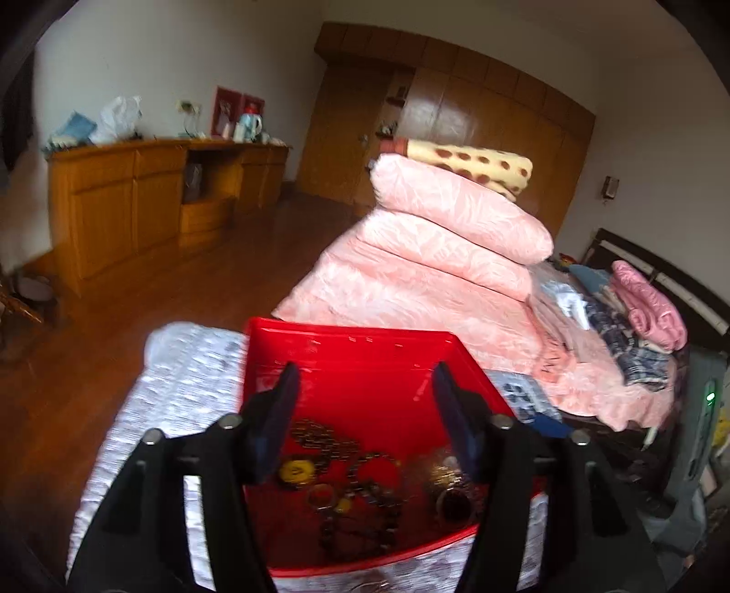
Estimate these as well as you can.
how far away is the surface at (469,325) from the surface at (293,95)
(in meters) 3.456 meters
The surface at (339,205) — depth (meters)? 3.607 meters
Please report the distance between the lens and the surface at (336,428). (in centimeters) 25.5 centimeters
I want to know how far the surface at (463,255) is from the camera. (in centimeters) 86.1 centimeters
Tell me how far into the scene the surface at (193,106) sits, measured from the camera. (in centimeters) 144.2 centimeters
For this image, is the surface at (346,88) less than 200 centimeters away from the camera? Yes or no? no
